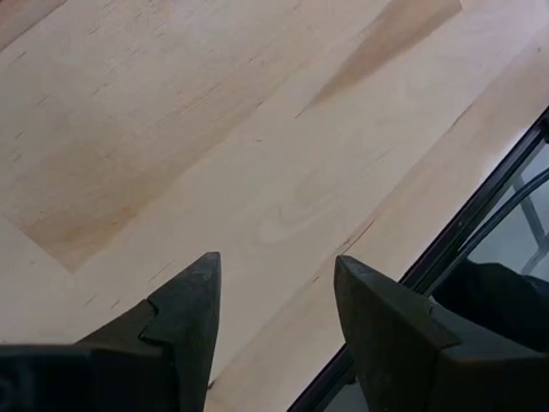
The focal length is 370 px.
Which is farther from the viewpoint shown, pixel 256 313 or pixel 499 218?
pixel 499 218

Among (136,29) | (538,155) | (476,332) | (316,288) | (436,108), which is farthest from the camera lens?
(538,155)

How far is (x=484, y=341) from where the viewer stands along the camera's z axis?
6.3 centimetres

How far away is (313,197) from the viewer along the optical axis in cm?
19.2

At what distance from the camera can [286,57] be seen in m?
0.17

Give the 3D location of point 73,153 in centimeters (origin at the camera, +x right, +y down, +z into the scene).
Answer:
(-7.7, -2.0, 13.6)

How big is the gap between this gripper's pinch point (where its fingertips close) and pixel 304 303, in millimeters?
97

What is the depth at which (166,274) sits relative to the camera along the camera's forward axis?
161 mm

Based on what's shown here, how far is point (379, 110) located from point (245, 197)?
89mm

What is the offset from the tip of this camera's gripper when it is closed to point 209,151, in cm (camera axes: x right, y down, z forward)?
(-3.1, -4.4, 5.2)

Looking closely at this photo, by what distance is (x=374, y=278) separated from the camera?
0.09 meters

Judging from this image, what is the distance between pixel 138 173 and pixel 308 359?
13.7 cm

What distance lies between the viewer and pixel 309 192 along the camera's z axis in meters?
0.19

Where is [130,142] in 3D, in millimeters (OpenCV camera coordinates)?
(-58, -26, 146)

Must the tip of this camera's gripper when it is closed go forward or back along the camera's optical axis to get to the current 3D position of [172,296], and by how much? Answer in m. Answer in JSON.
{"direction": "back", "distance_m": 0.035}

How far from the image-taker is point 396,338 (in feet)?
0.24

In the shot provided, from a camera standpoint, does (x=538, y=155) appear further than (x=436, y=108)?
Yes

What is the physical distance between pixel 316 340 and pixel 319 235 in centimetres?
6.0

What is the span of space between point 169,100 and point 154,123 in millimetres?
11

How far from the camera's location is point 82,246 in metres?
0.14

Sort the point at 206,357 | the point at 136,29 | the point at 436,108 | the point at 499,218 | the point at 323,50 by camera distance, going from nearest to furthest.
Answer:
the point at 206,357
the point at 136,29
the point at 323,50
the point at 436,108
the point at 499,218

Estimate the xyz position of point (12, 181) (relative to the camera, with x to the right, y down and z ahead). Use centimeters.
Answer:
(-9.6, -0.9, 12.8)

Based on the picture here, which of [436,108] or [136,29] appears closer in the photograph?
[136,29]

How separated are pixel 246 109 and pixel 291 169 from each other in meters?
0.04

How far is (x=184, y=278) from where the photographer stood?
8.5cm

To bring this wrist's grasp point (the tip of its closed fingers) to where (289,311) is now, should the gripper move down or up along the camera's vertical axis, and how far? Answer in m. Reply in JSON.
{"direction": "down", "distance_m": 0.036}

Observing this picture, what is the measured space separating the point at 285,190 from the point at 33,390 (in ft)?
0.51
